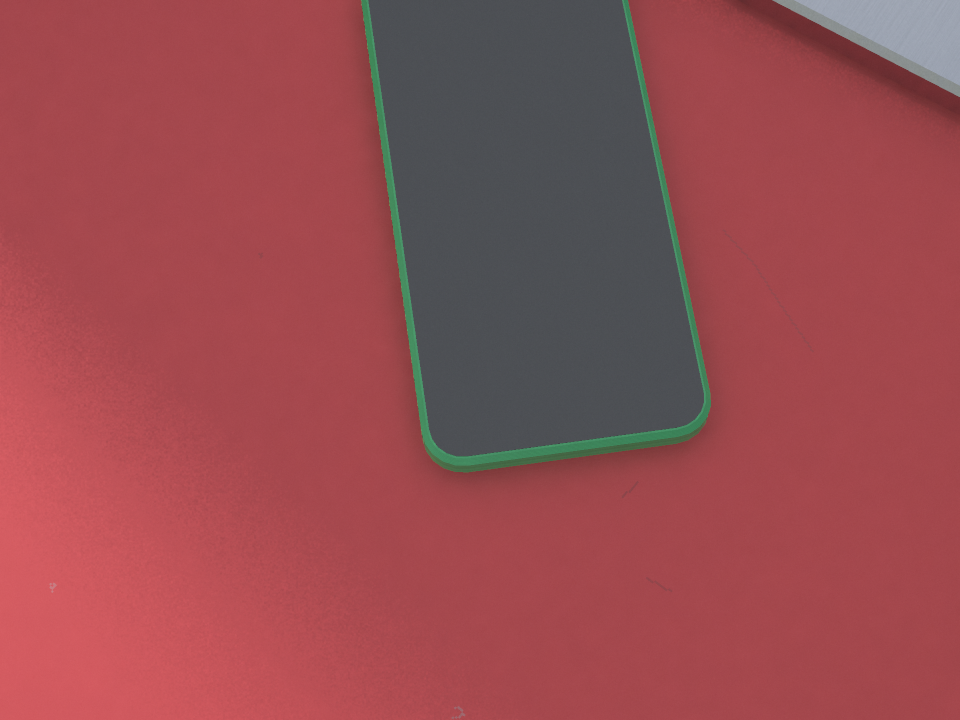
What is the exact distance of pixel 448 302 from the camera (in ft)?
1.637

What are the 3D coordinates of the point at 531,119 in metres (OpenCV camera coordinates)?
(0.015, -0.068, 0.522)

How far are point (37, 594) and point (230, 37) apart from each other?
0.174m

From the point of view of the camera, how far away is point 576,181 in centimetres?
51.4

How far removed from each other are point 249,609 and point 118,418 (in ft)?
0.213

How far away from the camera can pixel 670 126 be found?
0.530 m

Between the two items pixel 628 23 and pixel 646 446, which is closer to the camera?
pixel 646 446

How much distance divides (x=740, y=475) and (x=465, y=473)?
72 mm

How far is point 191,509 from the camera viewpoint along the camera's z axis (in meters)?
0.484

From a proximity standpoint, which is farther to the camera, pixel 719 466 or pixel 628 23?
pixel 628 23

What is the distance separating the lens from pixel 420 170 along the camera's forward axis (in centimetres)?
51.5

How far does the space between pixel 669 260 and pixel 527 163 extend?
49mm

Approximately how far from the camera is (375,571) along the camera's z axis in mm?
477

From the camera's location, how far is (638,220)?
0.509 meters

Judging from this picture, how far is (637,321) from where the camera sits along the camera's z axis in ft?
1.628

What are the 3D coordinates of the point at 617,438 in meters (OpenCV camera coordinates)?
(0.036, 0.020, 0.483)

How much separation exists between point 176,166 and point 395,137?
6.3 centimetres

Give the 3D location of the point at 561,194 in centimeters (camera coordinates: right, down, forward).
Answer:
(2.3, -4.6, 51.2)

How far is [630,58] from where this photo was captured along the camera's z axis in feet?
1.738

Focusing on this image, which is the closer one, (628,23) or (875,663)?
(875,663)

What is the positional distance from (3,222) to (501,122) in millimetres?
143
